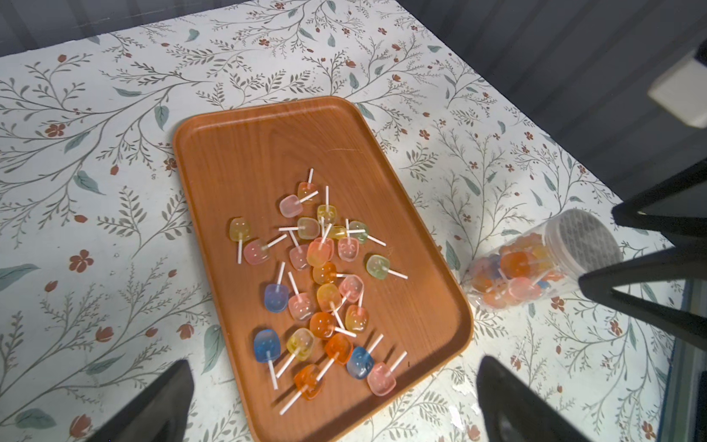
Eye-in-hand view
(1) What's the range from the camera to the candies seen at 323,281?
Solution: The z-distance from the camera to the candies seen at 323,281 is 27.0 cm.
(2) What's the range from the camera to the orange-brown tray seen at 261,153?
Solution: The z-distance from the camera to the orange-brown tray seen at 261,153 is 30.8 cm.
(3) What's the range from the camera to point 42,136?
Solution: The z-distance from the camera to point 42,136 is 24.3 cm.
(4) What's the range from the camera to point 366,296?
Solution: The z-distance from the camera to point 366,296 is 28.3 cm.
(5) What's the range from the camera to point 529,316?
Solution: The z-distance from the camera to point 529,316 is 33.7 cm.
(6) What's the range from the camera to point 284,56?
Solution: The z-distance from the camera to point 284,56 is 38.7 cm.
